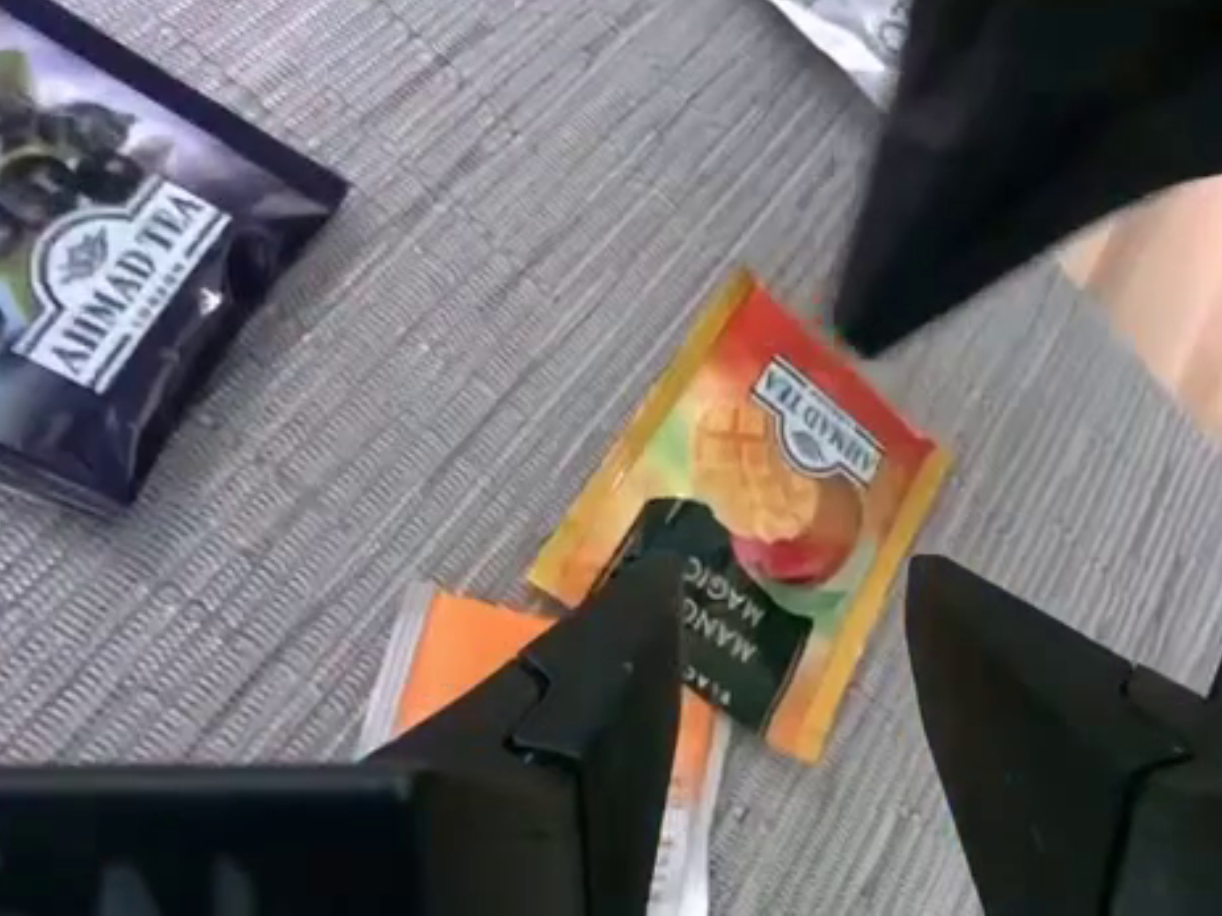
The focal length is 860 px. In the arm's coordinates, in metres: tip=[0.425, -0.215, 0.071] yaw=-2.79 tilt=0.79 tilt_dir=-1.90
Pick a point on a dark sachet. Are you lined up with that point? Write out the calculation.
Dark sachet: at (104, 215)
Spot straight below the gripper: (628, 613)
Error right in the image: about -0.086 m
Error up in the image: about 0.055 m
Image right, in the arm's axes = (cos(yaw), sin(yaw)) = (cos(-2.79), sin(-2.79)) = (-0.939, -0.344)
Image up, in the arm's axes = (-sin(yaw), cos(yaw)) = (0.344, -0.939)
Move = error right * image right + error up * image up = -0.086 * (-0.939, -0.344) + 0.055 * (0.344, -0.939) = (0.100, -0.022) m
Goal = tip + move = (0.425, -0.215) + (0.100, -0.022) = (0.525, -0.237) m
Distance to move = sqrt(0.100^2 + (-0.022)^2) = 0.102 m
Lined up (within 0.02 m)? 0.102 >= 0.02, so no
